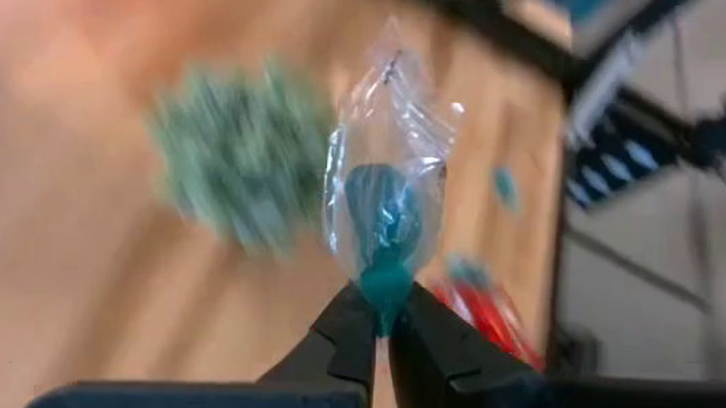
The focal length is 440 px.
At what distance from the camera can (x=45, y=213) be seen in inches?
13.17

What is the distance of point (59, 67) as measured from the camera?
392 mm

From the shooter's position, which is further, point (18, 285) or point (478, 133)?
point (478, 133)

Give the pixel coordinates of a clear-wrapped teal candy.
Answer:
(381, 224)

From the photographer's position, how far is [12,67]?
1.229 ft

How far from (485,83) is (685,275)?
1.957m

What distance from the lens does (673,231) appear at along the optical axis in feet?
7.014

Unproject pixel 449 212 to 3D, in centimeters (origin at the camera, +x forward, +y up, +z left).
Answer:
(49.8, -1.0, -9.7)

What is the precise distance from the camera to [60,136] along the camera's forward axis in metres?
0.365

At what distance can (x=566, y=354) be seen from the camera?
430 millimetres

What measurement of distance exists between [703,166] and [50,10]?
2.908ft

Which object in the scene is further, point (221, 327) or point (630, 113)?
point (630, 113)

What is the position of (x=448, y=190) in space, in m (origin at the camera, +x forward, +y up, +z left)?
(0.512, 0.015, -0.097)

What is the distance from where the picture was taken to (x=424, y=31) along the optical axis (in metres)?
0.624

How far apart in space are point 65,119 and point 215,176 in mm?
195

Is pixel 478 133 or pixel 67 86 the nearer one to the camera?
pixel 67 86

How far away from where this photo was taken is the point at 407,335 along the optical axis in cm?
7.7

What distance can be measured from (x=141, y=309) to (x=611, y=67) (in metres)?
0.639
